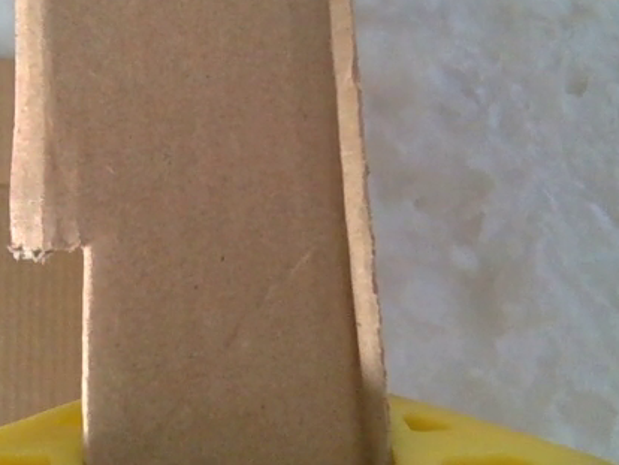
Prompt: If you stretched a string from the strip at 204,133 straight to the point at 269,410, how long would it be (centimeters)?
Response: Best guess: 3.5 centimeters.

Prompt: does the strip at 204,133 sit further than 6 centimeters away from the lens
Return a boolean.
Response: true

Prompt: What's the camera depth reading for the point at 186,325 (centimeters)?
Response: It's 7.1 centimeters away.

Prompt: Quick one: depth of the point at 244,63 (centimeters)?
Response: Looks like 7.7 centimeters.

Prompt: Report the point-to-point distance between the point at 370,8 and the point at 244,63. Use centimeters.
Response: approx 23.9 centimeters

